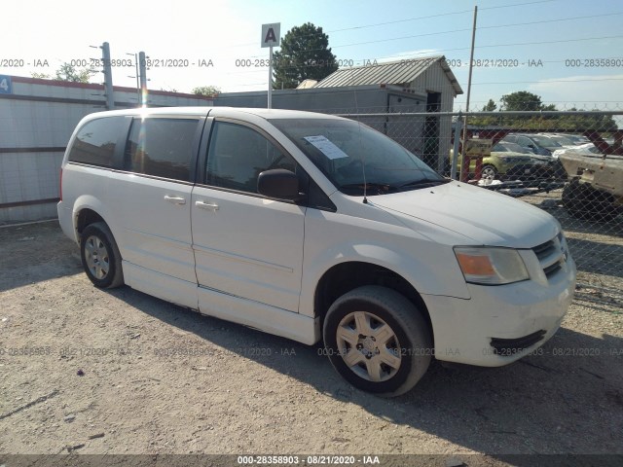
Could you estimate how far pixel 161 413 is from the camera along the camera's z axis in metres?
2.89

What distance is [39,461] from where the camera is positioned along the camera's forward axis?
8.14 feet

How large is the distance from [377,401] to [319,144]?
6.09 ft

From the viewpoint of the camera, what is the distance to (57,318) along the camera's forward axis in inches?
168

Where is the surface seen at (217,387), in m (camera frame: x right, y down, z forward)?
(-0.65, 1.07, 3.17)

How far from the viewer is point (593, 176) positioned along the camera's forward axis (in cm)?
846

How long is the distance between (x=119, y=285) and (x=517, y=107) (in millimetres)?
43294

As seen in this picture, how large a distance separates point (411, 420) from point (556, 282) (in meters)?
1.28

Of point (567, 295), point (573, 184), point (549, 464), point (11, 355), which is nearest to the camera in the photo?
point (549, 464)

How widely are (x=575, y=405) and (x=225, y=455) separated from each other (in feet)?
7.45

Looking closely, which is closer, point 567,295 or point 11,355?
point 567,295

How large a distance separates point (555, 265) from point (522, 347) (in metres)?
0.68

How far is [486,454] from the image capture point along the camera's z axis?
255cm

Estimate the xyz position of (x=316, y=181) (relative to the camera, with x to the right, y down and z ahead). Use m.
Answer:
(0.04, -0.36, 3.15)

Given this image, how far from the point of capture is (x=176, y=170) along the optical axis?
155 inches

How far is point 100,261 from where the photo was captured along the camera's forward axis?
15.8 feet

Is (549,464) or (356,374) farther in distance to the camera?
(356,374)

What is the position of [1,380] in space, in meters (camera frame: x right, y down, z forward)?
(-2.21, 1.05, 3.26)

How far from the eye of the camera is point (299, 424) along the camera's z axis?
9.18ft

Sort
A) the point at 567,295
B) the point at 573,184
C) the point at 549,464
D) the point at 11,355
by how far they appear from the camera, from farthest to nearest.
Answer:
1. the point at 573,184
2. the point at 11,355
3. the point at 567,295
4. the point at 549,464

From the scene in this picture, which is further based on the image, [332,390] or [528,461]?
[332,390]

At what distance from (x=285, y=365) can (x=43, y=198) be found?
6904 millimetres

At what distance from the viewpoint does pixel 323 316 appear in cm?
331
